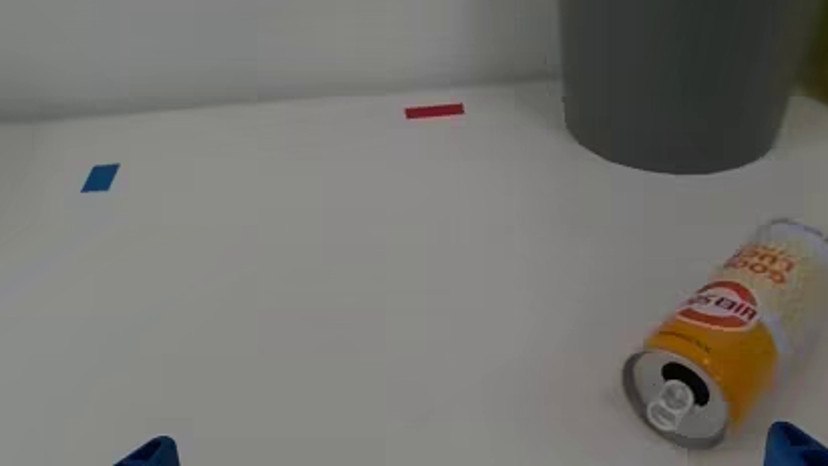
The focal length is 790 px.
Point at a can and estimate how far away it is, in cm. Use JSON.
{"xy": [708, 366], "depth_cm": 32.1}
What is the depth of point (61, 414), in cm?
36.7
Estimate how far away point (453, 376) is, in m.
0.381
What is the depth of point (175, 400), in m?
0.374
